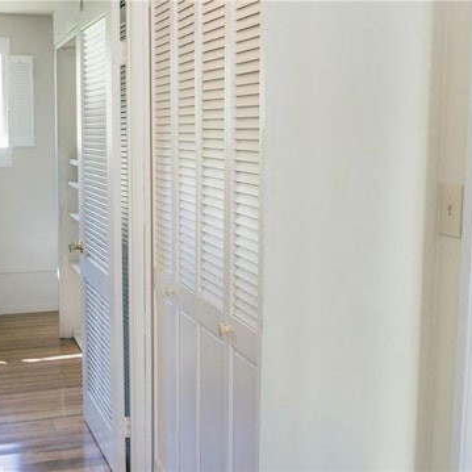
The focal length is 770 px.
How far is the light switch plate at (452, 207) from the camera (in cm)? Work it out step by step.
Endpoints: (451, 183), (449, 237)
Physical size ≈ 12.5 cm
Size in the image = sqrt((451 - 449)^2 + (237 - 183)^2) = 54 px
Distance = focal length * physical size / size in the image = 770 * 12.5 / 54 = 178.2 cm
